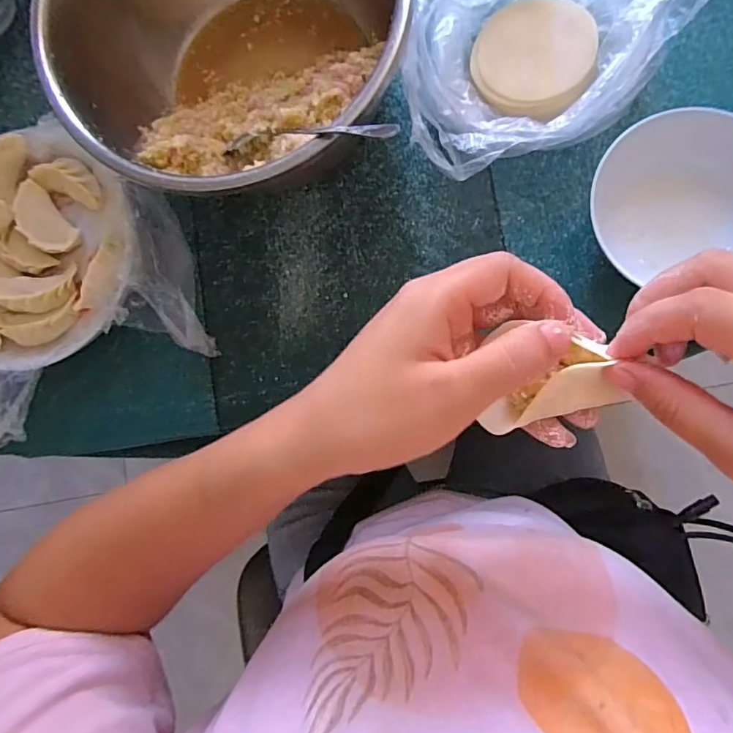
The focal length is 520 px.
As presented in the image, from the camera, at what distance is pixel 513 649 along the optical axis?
0.229 m

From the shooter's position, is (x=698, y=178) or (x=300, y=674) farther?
(x=698, y=178)

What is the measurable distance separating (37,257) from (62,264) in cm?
1.8

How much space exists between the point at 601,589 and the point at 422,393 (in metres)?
0.148

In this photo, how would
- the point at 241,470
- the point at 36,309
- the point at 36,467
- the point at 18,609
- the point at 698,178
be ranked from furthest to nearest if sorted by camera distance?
the point at 36,467 > the point at 36,309 > the point at 698,178 > the point at 18,609 > the point at 241,470

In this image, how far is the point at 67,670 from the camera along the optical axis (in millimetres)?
244

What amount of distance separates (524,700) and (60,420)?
403mm

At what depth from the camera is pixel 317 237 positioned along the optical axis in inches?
16.74

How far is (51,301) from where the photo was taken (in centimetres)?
43.5

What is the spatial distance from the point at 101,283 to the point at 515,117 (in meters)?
0.343

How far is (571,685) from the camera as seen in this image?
0.687 ft

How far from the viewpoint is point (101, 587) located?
0.246 m

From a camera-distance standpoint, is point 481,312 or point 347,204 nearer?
point 481,312

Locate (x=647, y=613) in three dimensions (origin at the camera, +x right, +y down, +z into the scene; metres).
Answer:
(0.130, 0.112, 0.236)

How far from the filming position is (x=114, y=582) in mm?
243

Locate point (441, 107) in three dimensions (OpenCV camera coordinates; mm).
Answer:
(56, -189, 360)

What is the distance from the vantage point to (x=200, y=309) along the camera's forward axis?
444mm

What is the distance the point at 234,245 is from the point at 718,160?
1.199 ft

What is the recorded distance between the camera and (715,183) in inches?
12.80

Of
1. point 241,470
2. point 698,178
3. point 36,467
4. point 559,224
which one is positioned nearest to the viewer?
point 241,470

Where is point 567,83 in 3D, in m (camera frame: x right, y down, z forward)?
(0.149, -0.209, 0.356)

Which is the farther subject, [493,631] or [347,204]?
[347,204]

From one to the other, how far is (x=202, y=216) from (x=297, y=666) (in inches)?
13.64
